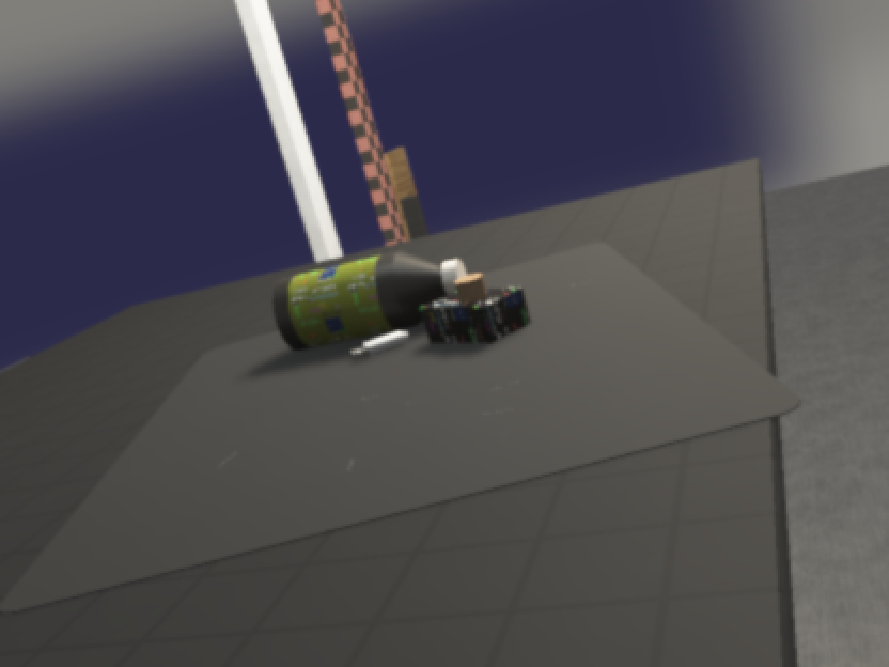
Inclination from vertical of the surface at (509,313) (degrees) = 0°
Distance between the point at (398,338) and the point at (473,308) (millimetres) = 90 millimeters
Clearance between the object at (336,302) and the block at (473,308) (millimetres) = 19 millimeters
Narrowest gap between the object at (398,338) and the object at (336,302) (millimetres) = 23 millimeters
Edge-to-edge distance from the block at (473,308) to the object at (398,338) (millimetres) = 24 millimeters
